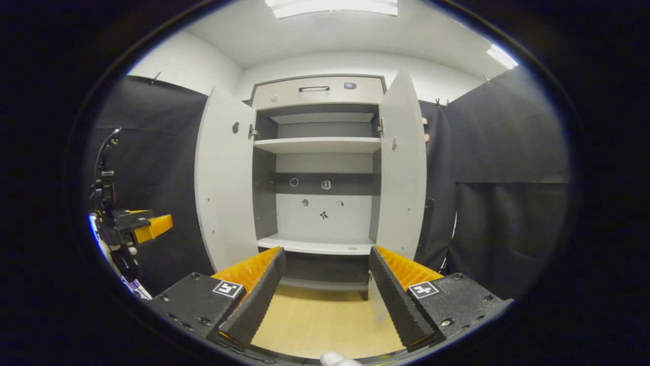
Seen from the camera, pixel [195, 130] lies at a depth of 0.89 meters.
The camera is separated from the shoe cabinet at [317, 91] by 0.50 meters.
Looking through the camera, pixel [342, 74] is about 0.49 meters away.
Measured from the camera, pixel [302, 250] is 0.61 meters away.
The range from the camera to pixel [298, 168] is 0.88 meters.
